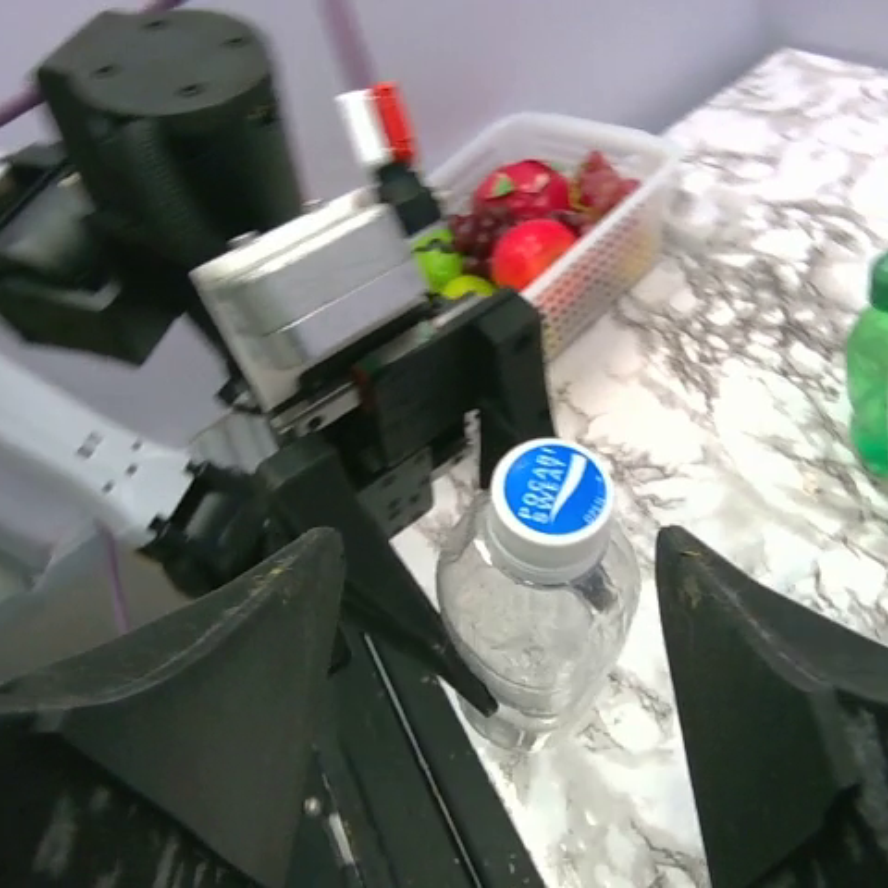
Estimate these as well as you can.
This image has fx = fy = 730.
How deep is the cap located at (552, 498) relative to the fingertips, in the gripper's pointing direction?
1.9 cm
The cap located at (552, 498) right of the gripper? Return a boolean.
true
